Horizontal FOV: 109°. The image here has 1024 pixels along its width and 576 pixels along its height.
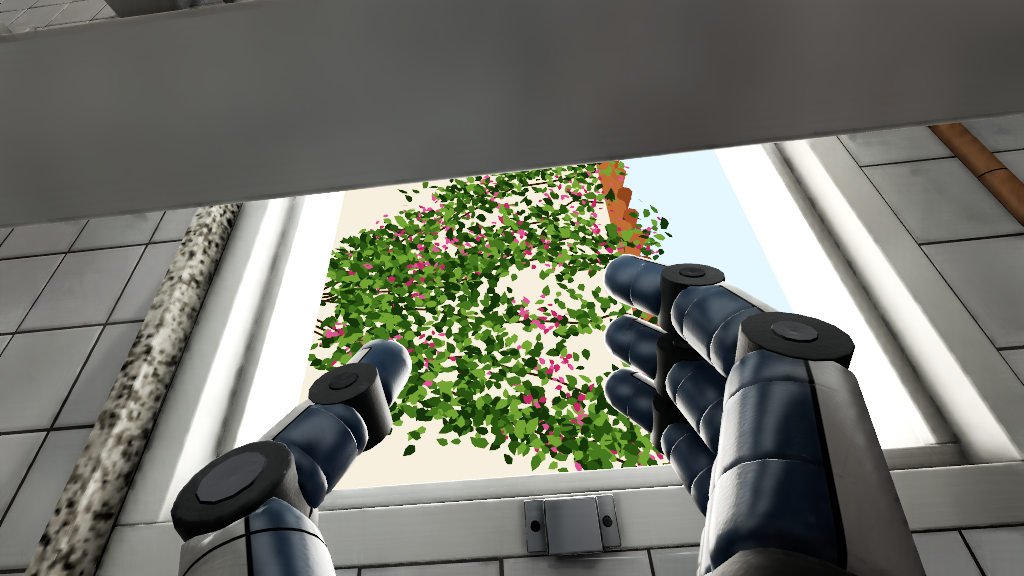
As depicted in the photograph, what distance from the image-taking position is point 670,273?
102mm

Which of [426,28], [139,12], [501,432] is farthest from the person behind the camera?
[501,432]

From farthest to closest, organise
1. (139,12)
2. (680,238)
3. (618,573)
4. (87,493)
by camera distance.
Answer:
(680,238) → (139,12) → (87,493) → (618,573)

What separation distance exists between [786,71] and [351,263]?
1755 mm

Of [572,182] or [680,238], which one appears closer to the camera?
[572,182]

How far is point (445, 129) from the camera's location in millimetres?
73

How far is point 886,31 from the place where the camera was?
65mm

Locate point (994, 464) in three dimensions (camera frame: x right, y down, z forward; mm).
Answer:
(334, 122, 255)

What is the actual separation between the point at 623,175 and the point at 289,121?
185.1cm

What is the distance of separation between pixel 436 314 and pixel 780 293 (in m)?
1.87

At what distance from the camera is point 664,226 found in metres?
1.59

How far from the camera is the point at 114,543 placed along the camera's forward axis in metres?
0.28

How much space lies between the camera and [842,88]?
70 millimetres

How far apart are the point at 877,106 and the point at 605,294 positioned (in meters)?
1.53

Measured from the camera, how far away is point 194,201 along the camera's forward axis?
0.262 ft

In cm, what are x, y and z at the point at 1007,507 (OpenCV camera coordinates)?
(32.6, 14.4, 24.2)

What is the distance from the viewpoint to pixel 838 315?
1.300 ft

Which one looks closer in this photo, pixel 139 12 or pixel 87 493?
pixel 87 493

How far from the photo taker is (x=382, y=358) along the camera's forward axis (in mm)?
120

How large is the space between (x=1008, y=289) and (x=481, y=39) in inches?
19.55

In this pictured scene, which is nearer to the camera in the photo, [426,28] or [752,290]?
[426,28]

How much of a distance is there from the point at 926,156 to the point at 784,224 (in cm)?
13.5

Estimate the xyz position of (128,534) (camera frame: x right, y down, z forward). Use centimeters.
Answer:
(-29.2, 18.8, 28.0)
